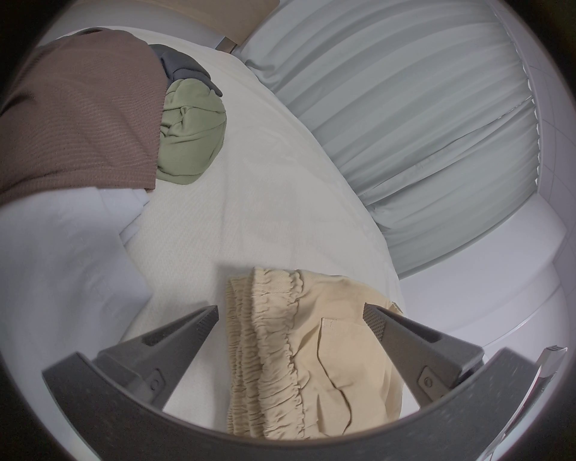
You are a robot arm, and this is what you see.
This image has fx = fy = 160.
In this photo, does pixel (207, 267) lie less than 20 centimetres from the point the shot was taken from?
Yes.
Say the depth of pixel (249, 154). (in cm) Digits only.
21.9
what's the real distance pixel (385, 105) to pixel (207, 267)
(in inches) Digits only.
48.3
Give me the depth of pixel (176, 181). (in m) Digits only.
0.113
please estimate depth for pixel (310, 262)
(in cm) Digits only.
21.0
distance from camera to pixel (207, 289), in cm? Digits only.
10.1
